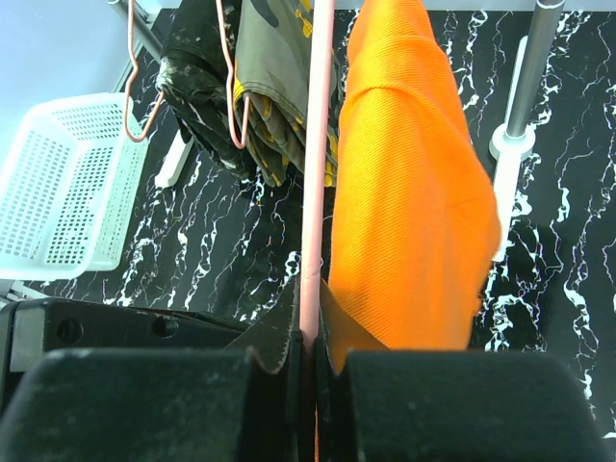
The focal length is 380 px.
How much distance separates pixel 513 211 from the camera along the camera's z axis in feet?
1.754

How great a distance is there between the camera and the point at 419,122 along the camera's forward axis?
0.639 ft

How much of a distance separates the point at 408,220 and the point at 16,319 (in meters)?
0.154

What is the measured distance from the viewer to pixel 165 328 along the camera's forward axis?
0.148 m

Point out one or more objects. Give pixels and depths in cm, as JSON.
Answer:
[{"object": "rack post", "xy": [529, 67], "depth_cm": 40.7}, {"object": "black trousers", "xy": [197, 67], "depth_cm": 45.2}, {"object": "orange trousers", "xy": [414, 192], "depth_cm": 18.2}, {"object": "olive trousers", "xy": [274, 77], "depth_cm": 42.5}]

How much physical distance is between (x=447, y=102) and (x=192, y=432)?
0.720 ft

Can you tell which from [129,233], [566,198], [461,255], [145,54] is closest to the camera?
[461,255]

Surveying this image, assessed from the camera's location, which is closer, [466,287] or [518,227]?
[466,287]

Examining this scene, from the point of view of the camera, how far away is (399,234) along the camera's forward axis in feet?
0.570

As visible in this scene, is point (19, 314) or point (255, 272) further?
point (255, 272)

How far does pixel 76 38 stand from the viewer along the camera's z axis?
824 millimetres

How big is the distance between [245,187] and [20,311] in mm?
568

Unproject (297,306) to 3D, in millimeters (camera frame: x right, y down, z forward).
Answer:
(-4, 21, 110)

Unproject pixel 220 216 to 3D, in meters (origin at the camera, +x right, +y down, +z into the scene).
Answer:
(-0.161, -0.034, 0.668)

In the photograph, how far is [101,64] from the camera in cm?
89.3

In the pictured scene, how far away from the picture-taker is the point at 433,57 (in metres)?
0.210

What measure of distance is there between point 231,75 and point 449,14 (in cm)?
48.1

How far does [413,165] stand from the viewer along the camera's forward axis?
0.606 feet
